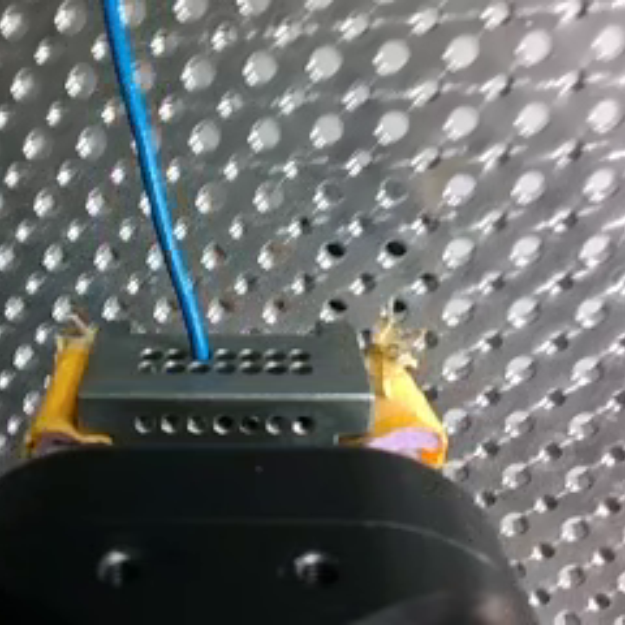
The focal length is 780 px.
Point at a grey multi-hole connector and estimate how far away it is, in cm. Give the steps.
Pixel: (279, 391)
Edge pixels: (82, 384), (368, 384)
Span in pixels = 368 - 82 = 286 px
Physical span: about 4.5 cm
Depth = focal length * physical span / span in pixels = 780 * 4.5 / 286 = 12.3 cm
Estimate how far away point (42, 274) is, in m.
0.28
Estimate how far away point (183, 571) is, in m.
0.07
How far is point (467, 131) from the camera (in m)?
0.23
